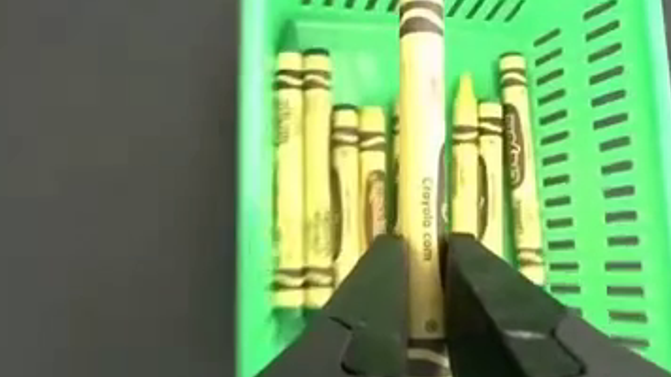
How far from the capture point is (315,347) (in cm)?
7.2

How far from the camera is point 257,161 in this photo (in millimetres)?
132

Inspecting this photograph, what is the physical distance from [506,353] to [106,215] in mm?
141

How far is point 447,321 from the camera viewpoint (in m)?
0.102

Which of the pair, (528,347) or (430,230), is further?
(430,230)

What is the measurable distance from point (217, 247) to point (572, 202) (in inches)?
4.36

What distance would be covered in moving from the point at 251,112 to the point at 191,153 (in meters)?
0.062

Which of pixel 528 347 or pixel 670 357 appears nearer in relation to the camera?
pixel 528 347

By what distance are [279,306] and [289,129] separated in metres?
0.051

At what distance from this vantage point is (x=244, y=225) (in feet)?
0.430

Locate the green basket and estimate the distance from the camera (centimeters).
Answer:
(607, 117), 17.5 centimeters

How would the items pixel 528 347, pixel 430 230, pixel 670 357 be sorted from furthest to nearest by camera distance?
1. pixel 670 357
2. pixel 430 230
3. pixel 528 347

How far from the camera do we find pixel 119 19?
0.628 feet

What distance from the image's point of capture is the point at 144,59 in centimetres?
19.1

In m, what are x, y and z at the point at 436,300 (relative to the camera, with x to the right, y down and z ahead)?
(0.017, 0.019, 0.105)

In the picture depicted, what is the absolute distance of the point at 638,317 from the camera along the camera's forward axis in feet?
0.545

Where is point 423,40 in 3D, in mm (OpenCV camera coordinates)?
(16, -27, 112)

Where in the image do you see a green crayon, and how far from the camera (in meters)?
(419, 117), 0.110 meters

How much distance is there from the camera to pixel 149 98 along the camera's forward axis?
0.623ft
